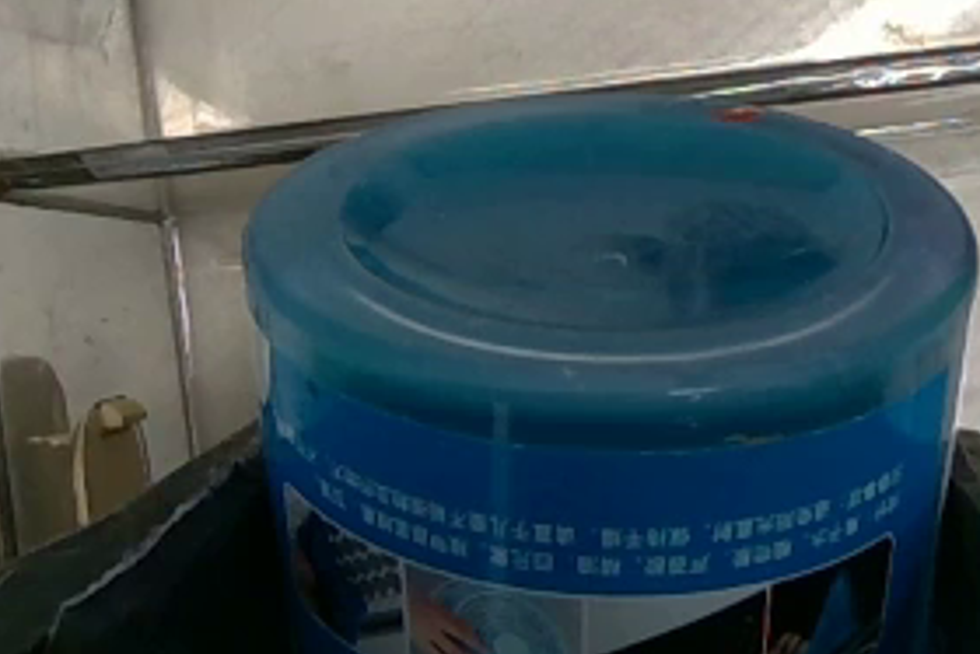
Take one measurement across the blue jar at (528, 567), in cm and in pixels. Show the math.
Actual span ~ 5.4 cm
Edges: (290, 577), (933, 552)
Apparent span = sqrt((933 - 290)**2 + (577 - 552)**2) = 643 px
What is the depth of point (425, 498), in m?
0.098
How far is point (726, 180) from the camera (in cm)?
13.1
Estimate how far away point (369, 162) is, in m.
0.128
